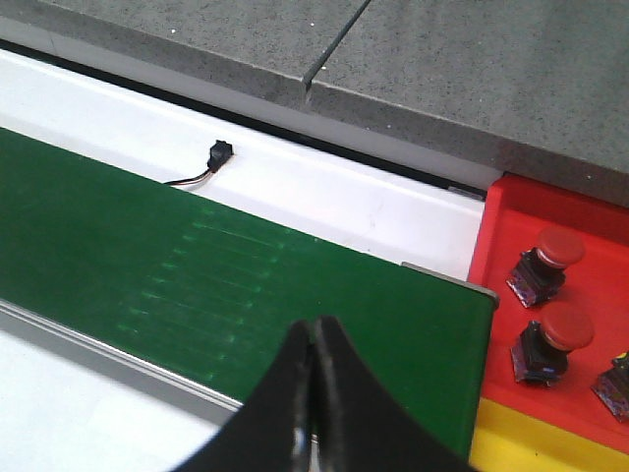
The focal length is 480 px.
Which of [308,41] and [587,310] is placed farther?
[308,41]

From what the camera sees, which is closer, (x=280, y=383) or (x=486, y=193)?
(x=280, y=383)

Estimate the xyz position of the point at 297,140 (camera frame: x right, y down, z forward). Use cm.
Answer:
(-1.7, -10.2, 58.5)

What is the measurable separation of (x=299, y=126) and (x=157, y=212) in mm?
223

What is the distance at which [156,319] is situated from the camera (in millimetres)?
348

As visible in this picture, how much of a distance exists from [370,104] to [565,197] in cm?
21.4

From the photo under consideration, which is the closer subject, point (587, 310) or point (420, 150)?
point (587, 310)

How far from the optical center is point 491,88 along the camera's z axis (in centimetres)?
51.0

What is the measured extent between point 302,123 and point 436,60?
16.5 cm

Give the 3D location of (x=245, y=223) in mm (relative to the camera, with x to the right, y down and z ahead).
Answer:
(-56, -1, 407)

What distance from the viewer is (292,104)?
21.02 inches

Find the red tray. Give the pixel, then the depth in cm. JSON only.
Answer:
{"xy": [506, 212], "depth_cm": 51.9}

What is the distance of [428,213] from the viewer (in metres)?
0.52

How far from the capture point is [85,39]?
0.59 metres

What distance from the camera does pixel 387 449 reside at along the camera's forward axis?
0.06m

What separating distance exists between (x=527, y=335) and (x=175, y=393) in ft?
0.93

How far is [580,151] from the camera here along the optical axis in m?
0.45

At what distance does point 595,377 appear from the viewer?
404 mm
